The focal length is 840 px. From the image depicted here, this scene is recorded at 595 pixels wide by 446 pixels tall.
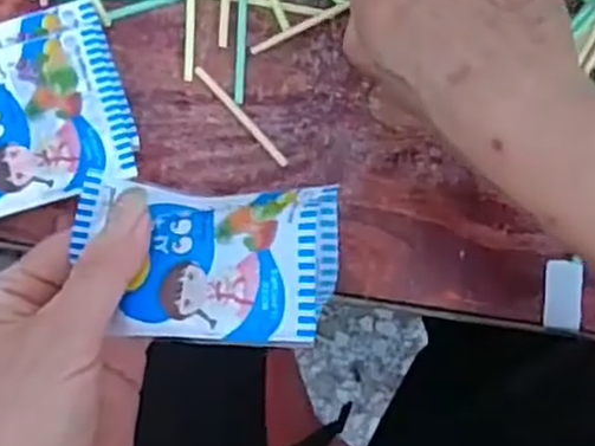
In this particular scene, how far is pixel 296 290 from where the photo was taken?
0.281 m

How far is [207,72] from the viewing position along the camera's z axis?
1.278 feet

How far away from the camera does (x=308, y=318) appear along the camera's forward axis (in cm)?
28.0

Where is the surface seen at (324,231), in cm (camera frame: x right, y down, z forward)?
(0.9, 0.3, 29.8)

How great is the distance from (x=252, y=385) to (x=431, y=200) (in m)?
0.221

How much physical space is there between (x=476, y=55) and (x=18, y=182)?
0.197 m

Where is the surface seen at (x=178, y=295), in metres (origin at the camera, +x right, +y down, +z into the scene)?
(-0.043, 0.025, 0.301)

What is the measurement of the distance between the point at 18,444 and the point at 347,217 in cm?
17.8

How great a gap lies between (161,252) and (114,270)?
0.018 meters

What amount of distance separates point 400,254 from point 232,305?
0.127 m

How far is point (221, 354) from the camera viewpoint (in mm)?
553

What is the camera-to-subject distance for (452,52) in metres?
0.321

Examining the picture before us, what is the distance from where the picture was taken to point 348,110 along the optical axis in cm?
39.7

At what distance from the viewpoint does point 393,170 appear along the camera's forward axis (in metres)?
0.397

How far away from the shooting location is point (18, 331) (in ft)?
0.986

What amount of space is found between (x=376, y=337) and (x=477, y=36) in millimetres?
737

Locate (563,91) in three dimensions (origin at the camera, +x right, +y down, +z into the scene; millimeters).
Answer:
(98, -49, 312)

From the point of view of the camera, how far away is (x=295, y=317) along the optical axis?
11.05 inches
